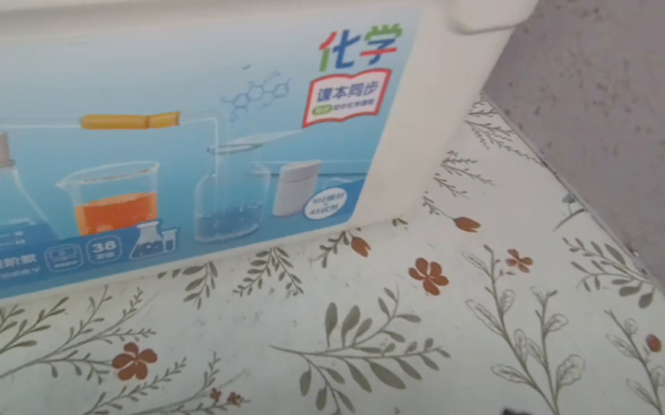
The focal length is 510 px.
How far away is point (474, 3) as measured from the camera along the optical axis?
16.0 cm

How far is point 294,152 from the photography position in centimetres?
17.7

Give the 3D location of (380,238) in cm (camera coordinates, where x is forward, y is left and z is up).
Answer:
(24.8, -2.0, -1.2)

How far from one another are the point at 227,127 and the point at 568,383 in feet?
0.524

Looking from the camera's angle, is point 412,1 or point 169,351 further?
point 169,351

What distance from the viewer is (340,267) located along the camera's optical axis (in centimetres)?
23.2

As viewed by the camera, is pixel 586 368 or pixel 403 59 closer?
pixel 403 59

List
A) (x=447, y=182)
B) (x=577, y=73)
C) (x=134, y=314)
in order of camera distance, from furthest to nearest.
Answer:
(x=577, y=73), (x=447, y=182), (x=134, y=314)

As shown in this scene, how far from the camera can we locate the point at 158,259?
0.640ft

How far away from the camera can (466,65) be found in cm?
18.3

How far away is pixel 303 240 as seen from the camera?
0.782ft

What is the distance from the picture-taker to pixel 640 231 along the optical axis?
33.8cm

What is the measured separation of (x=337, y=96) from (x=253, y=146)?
0.103 ft

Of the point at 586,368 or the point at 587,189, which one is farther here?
the point at 587,189

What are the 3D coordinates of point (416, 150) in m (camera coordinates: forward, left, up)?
(0.211, -0.032, 0.022)

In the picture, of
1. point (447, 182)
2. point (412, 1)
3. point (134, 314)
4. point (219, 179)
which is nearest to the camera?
point (412, 1)

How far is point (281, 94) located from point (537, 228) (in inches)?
6.64

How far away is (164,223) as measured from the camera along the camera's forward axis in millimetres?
179

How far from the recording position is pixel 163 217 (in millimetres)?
176

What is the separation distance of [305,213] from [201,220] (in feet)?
0.146

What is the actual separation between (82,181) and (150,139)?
25mm

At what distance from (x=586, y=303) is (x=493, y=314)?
45 mm

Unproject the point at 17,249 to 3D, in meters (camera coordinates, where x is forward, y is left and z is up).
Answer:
(0.158, 0.104, -0.013)
